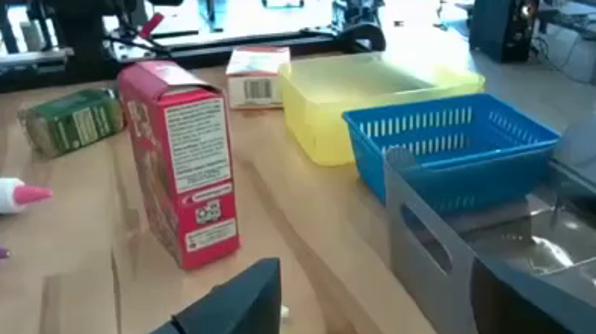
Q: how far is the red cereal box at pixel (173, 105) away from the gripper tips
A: 21.2 cm.
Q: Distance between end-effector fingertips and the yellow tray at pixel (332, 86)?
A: 44.9 cm.
